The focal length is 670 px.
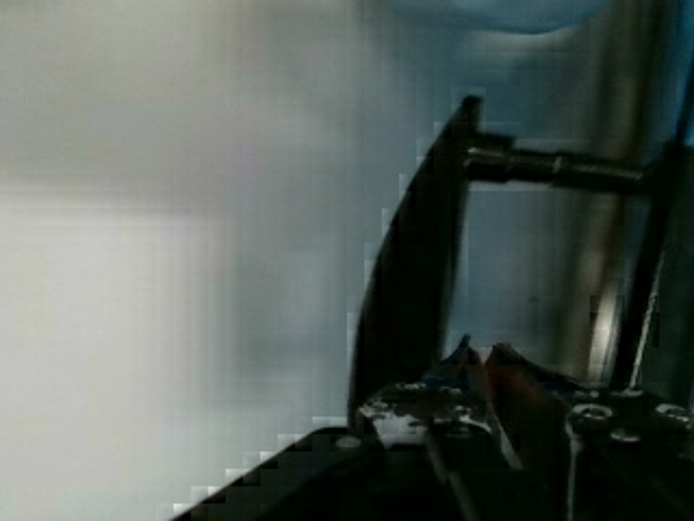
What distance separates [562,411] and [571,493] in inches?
0.58

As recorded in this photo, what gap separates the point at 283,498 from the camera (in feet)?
0.302

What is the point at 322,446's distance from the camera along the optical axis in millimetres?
106

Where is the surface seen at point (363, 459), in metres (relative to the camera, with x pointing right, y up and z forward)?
(0.003, -0.031, 0.103)

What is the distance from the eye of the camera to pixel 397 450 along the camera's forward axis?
0.364 ft

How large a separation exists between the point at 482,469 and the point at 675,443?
4.0cm

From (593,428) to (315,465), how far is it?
5.3 centimetres

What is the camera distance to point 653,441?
11.1cm

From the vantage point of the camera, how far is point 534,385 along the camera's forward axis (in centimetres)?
14.4

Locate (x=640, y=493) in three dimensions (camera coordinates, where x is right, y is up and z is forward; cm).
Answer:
(4.3, -3.4, 10.0)

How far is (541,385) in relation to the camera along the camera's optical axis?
0.141 metres

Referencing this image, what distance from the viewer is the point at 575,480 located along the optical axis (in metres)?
0.122

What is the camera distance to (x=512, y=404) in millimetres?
152
